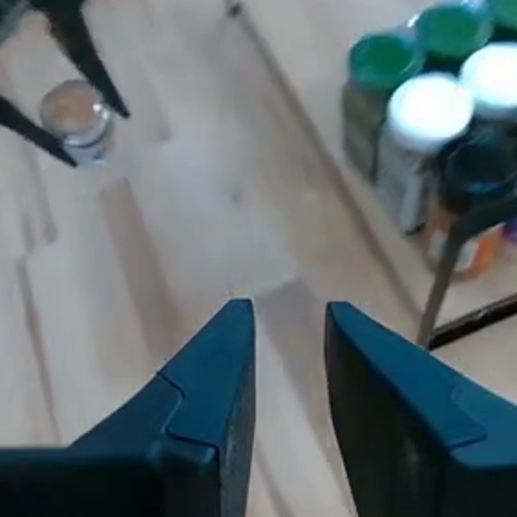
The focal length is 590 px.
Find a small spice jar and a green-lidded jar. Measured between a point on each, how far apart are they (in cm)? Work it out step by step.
Small spice jar: at (477, 168), depth ≈ 30.8 cm
Green-lidded jar: at (453, 28), depth ≈ 35.5 cm
Difference in the image plane ≈ 8.9 cm
Depth difference = 35.5 - 30.8 = 4.7 cm
Distance = sqrt(difference in the image plane^2 + depth difference^2) = sqrt(8.9^2 + 4.7^2) = 10.1 cm
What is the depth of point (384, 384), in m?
0.07
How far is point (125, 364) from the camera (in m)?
0.45
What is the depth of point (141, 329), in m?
0.46
